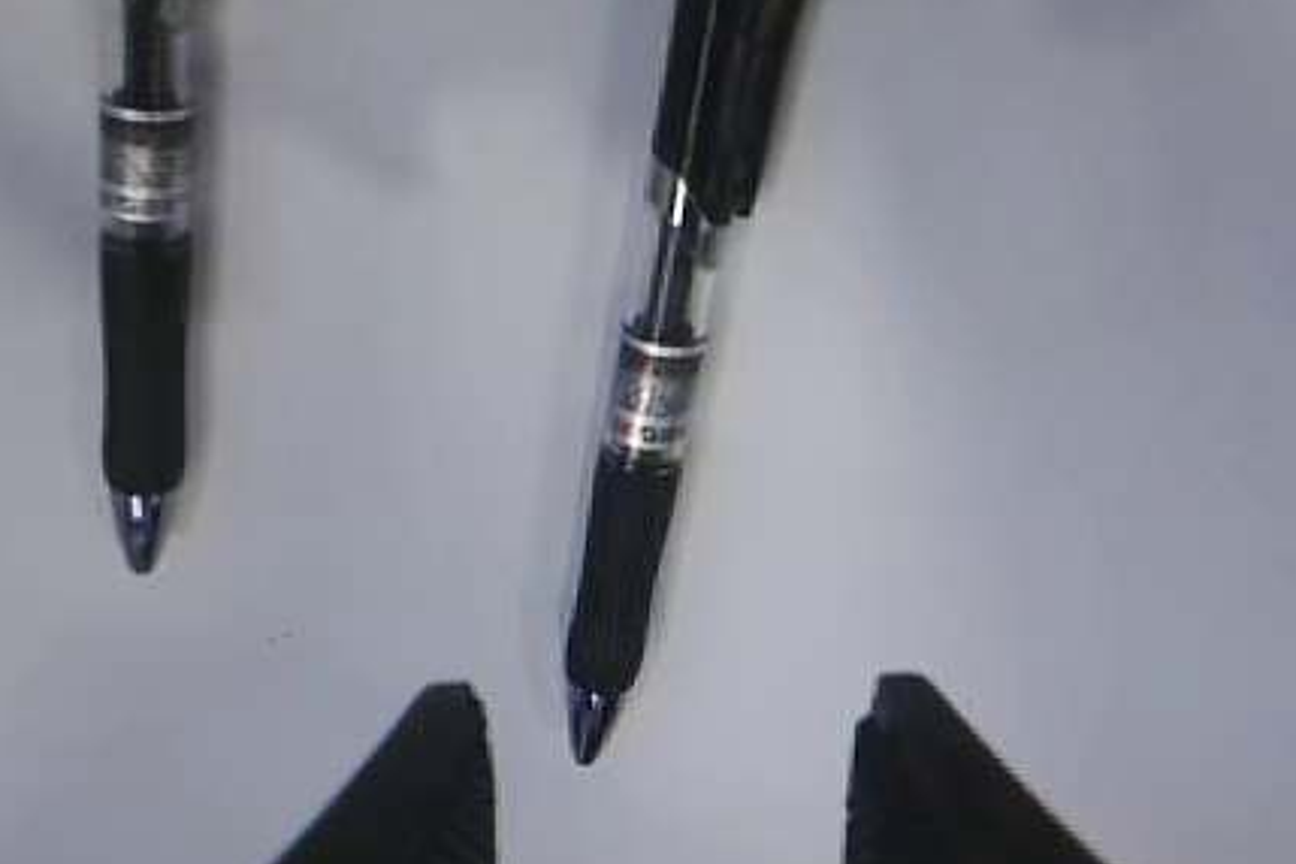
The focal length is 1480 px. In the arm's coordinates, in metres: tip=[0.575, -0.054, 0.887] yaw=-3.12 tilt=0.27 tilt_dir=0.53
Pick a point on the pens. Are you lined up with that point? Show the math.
Pens: pixel (669, 321)
Spot straight below the gripper: (804, 268)
Error right in the image: about -0.016 m
Error up in the image: about -0.005 m
Image right, in the arm's axes = (cos(yaw), sin(yaw)) = (cos(-3.12), sin(-3.12)) = (-1.000, -0.022)
Image up, in the arm's axes = (-sin(yaw), cos(yaw)) = (0.022, -1.000)
Move = error right * image right + error up * image up = -0.016 * (-1.000, -0.022) + (-0.005) * (0.022, -1.000) = (0.016, 0.005) m
Goal = tip + move = (0.575, -0.054) + (0.016, 0.005) = (0.591, -0.049) m
Distance to move = sqrt(0.016^2 + 0.005^2) = 0.017 m
Lined up (within 0.02 m)? 0.017 < 0.02, so yes
